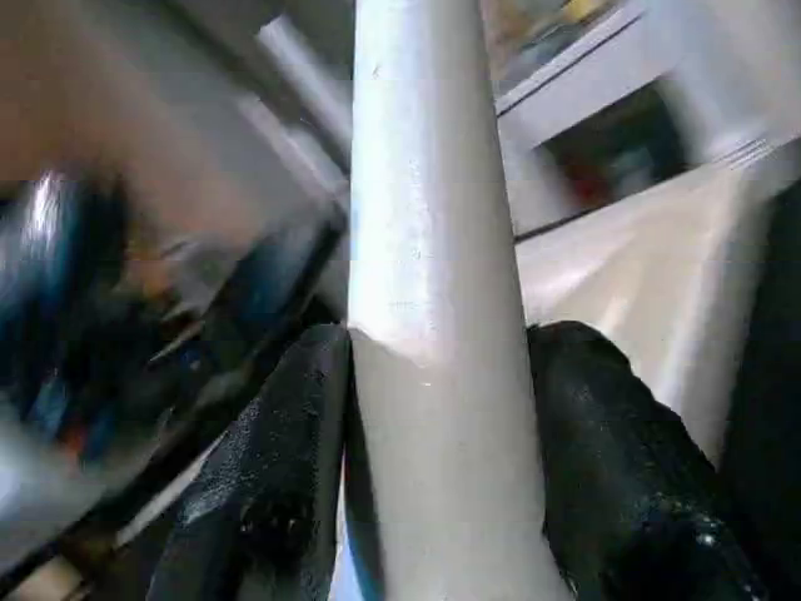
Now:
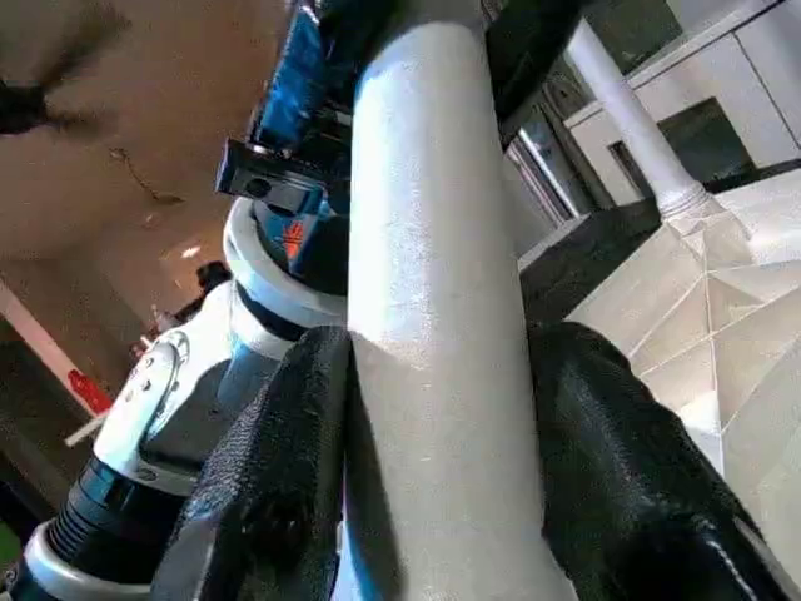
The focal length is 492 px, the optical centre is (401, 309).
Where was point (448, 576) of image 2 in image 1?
moved
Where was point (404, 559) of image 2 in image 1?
moved
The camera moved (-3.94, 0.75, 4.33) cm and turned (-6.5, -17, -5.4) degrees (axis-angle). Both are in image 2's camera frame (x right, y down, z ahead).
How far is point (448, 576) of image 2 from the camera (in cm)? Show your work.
Same point in image 1: it moved, so can't triangulate
Depth: about 7.9 cm
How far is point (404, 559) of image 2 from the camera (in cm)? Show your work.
Same point in image 1: it moved, so can't triangulate
Depth: about 8.1 cm
